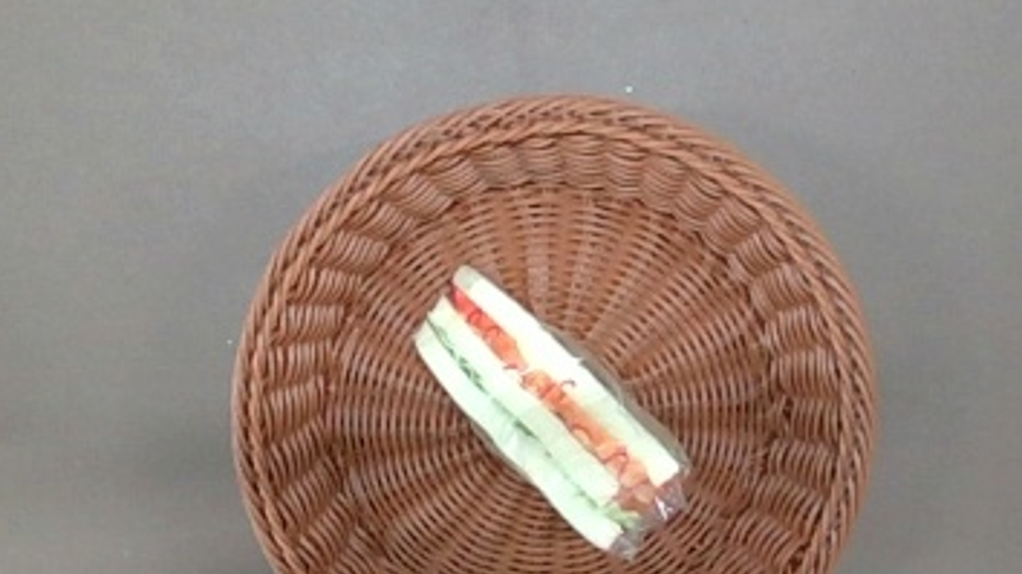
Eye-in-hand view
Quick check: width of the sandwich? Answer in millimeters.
55

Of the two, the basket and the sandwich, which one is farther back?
basket

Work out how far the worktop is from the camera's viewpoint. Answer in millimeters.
528

